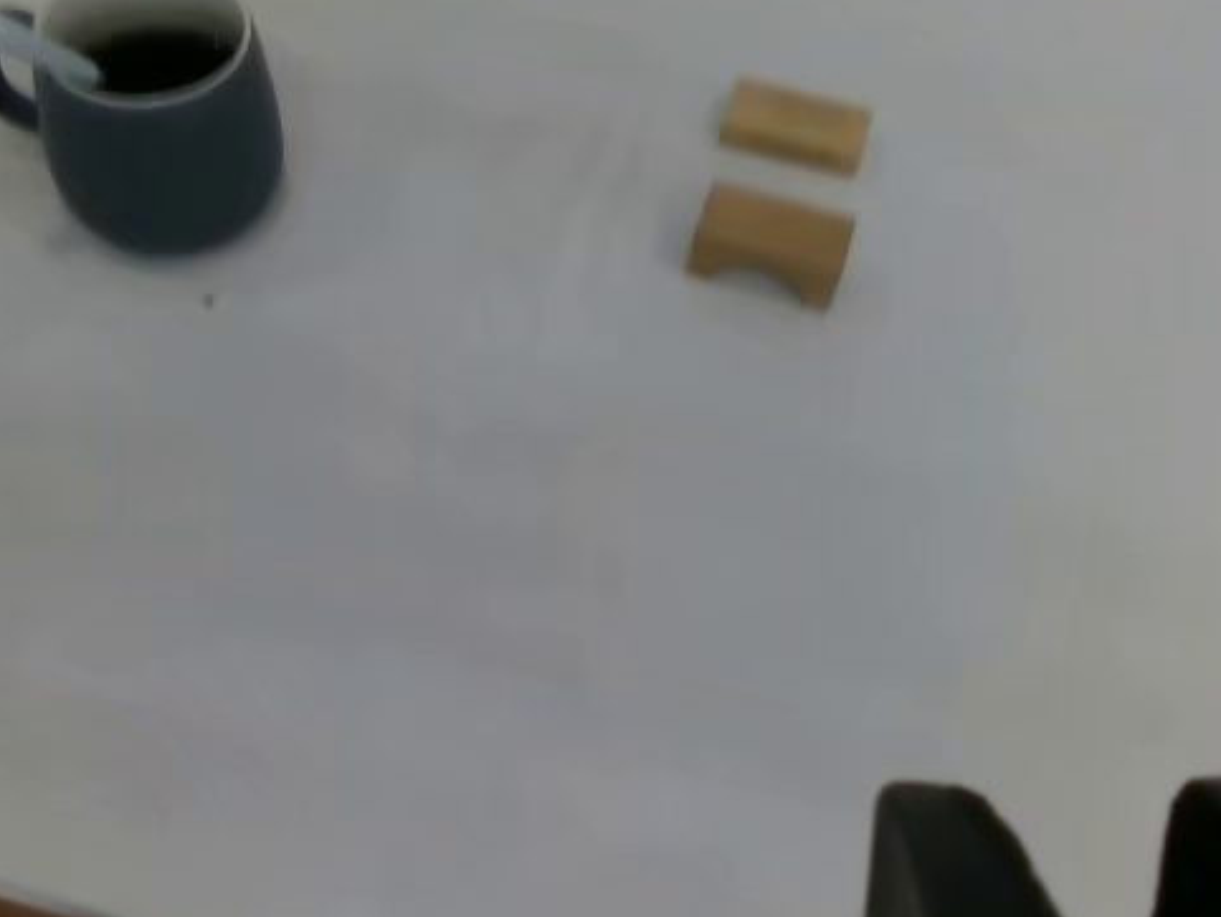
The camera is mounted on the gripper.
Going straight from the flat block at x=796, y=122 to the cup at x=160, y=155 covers 27.6 centimeters.
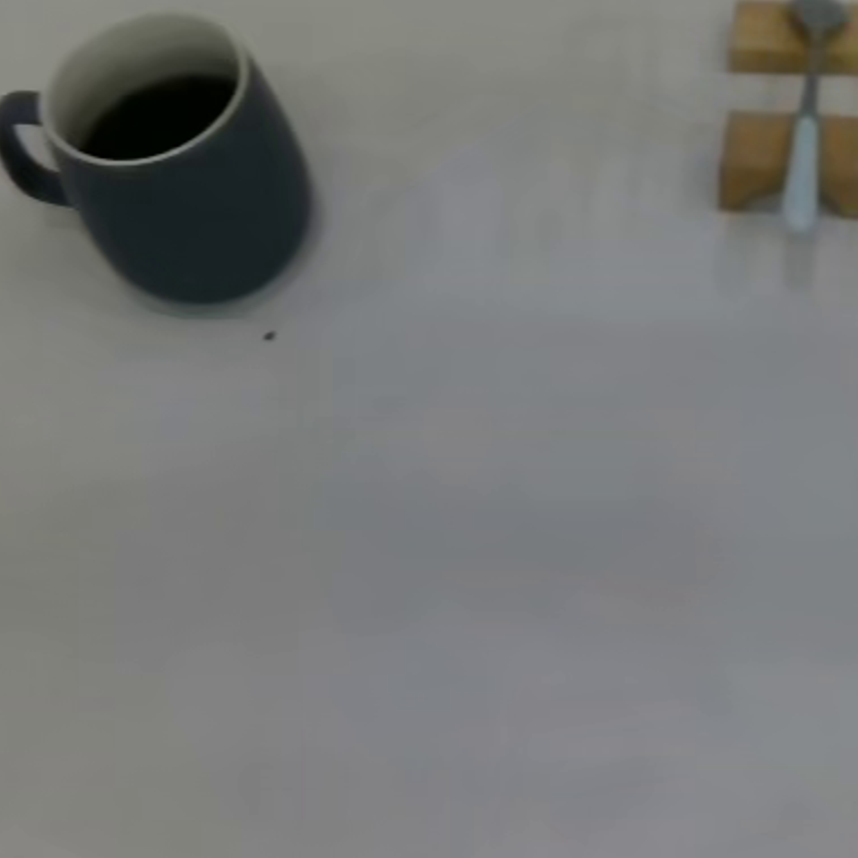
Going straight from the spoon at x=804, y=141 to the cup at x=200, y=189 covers 23.4 centimeters.
